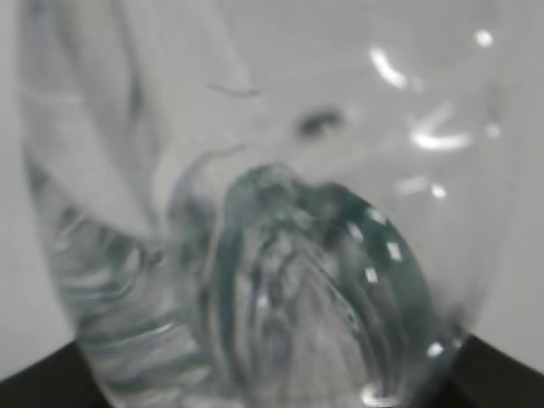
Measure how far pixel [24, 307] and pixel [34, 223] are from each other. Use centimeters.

5.1cm

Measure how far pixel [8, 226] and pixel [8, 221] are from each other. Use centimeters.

0.3cm

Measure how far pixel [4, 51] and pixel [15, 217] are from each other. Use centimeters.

11.2cm

